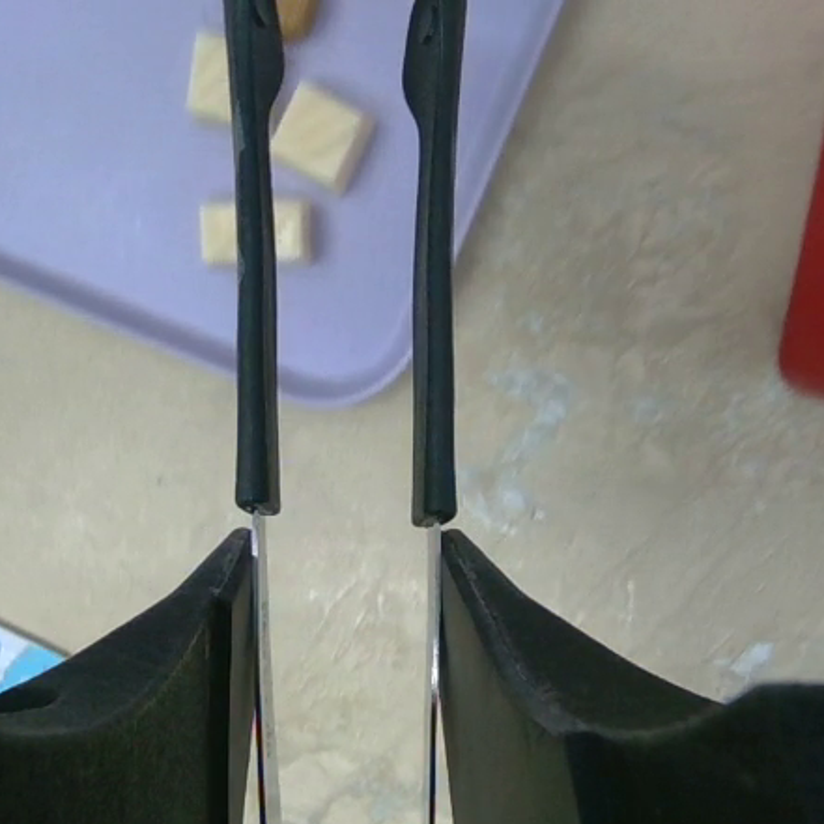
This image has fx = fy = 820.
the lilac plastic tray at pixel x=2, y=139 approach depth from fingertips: 17.2 cm
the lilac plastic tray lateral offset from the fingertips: left 11.7 cm
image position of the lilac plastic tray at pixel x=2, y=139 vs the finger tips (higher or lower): higher
